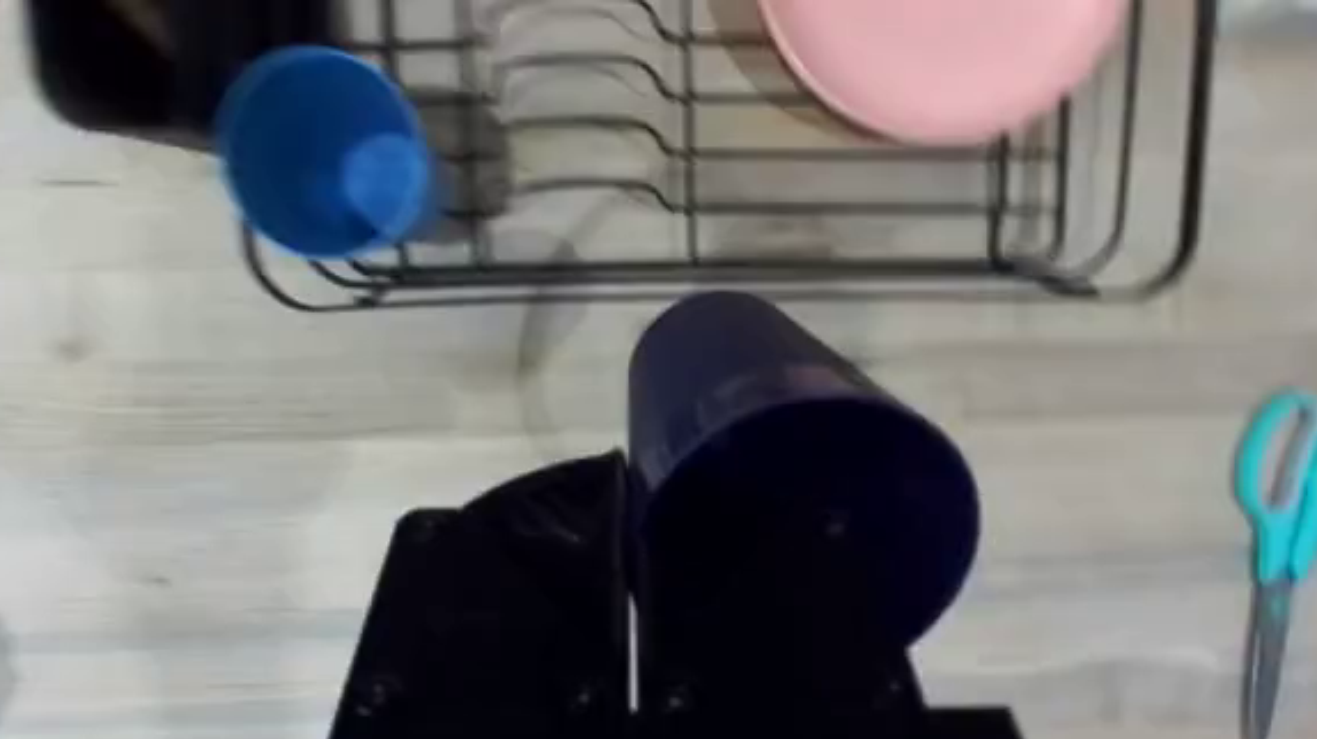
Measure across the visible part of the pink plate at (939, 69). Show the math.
Real span ≈ 13.7 cm
Edges: (797, 72), (1090, 72)
Span in pixels = 1090 - 797 = 293 px
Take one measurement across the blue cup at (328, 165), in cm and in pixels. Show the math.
Real span ≈ 9.0 cm
Edges: (293, 46), (355, 252)
Span in pixels = sqrt((355 - 293)^2 + (252 - 46)^2) = 215 px
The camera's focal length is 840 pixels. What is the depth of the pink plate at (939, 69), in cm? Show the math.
Distance = focal length * real span / span in pixels = 840 * 13.7 / 293 = 39.3 cm
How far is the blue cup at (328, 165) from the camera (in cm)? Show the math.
Distance = focal length * real span / span in pixels = 840 * 9.0 / 215 = 35.2 cm
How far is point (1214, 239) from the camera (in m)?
0.456
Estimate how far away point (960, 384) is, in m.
0.461
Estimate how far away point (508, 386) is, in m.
0.450
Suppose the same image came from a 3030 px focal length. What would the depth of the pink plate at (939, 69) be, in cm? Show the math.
Distance = focal length * real span / span in pixels = 3030 * 13.7 / 293 = 141.7 cm
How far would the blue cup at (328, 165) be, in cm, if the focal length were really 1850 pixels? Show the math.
Distance = focal length * real span / span in pixels = 1850 * 9.0 / 215 = 77.4 cm
